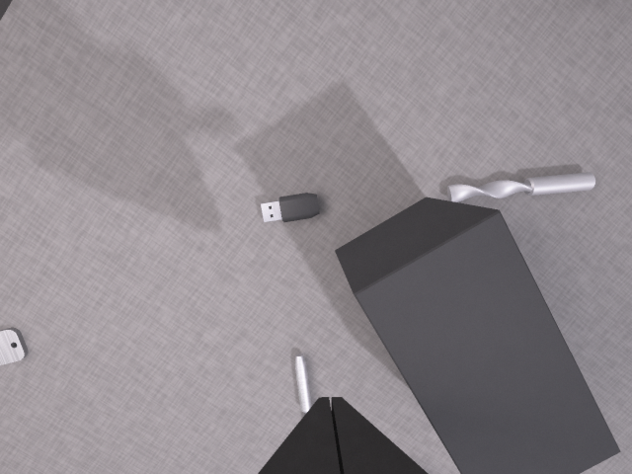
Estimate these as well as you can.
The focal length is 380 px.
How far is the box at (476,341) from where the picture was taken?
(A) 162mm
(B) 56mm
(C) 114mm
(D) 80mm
A
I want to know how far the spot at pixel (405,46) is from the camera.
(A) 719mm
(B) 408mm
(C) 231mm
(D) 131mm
C
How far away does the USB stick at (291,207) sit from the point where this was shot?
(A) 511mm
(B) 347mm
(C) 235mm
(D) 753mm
C
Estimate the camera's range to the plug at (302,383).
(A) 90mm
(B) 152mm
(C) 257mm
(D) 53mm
C
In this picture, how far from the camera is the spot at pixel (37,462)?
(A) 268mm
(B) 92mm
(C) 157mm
A
